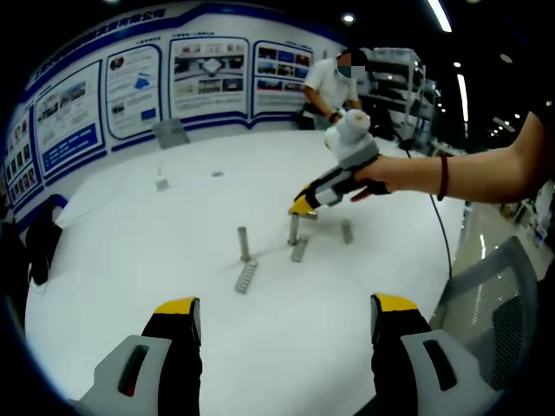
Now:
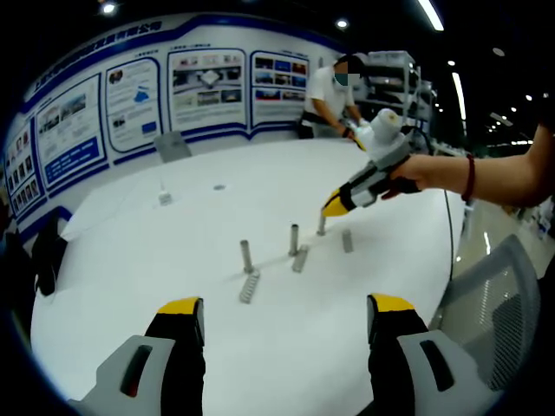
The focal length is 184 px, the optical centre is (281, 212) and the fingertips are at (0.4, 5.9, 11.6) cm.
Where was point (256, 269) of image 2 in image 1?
[253, 258]
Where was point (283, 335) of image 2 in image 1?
[281, 328]
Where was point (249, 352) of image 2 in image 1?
[246, 345]
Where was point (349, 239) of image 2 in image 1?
[348, 231]
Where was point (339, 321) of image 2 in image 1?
[338, 314]
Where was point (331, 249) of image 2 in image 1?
[331, 239]
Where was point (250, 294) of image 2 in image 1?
[247, 283]
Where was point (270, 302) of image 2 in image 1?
[268, 292]
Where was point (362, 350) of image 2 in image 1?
[361, 345]
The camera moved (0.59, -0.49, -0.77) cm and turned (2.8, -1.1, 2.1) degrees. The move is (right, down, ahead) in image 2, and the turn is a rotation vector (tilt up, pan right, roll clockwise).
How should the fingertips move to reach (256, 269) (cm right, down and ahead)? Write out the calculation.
In image 1: (253, 258)
Lens distortion: small
Without the rotation = (253, 258) rotated by (-2.8, 1.1, -2.1) degrees = (258, 268)
Disparity in x = 258 − 256 = 2 px, too small to triangulate
Depth ≈ 27.9 cm
Right of the camera ≈ -4.0 cm
Down from the camera ≈ 9.0 cm
Offset = (right, down, depth) − fingertips = (-4.0, 9.0, 27.9) − (0.4, 5.9, 11.6) = (-4.4, 3.1, 16.3) cm
Would closing now pinch that exact spot? no
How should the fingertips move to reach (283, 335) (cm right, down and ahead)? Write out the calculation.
In image 1: (281, 328)
Lens distortion: too large to triangulate
Depth ≈ 18.4 cm
Right of the camera ≈ 0.2 cm
Down from the camera ≈ 14.7 cm
Offset = (right, down, depth) − fingertips = (0.2, 14.7, 18.4) − (0.4, 5.9, 11.6) = (-0.2, 8.8, 6.8) cm
Would closing now pinch that exact spot? no
